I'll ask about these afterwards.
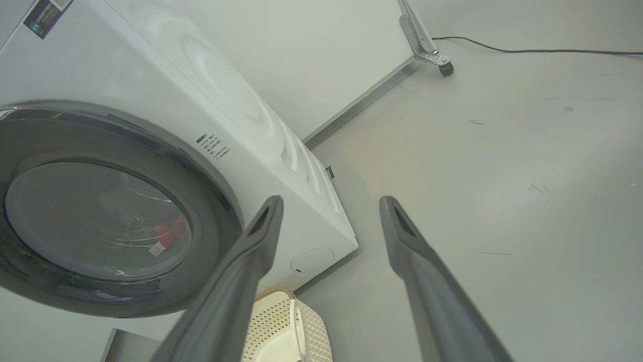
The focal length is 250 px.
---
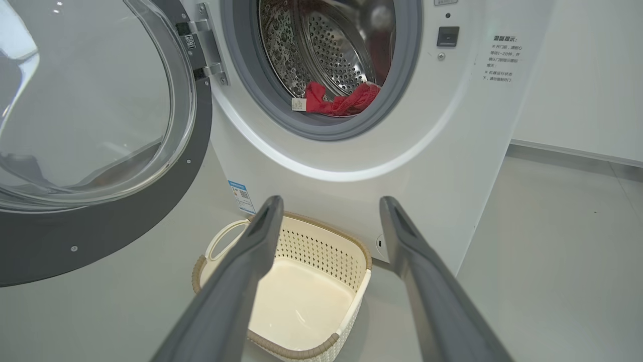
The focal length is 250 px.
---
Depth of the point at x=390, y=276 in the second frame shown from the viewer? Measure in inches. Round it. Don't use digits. Twenty-one inches
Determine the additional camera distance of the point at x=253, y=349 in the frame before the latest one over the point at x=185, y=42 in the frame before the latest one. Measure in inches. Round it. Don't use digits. Seven inches
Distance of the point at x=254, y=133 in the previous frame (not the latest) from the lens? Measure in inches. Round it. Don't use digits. Eighteen inches
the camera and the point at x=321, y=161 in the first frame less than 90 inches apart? Yes
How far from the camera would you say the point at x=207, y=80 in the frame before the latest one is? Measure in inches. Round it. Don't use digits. Sixteen inches
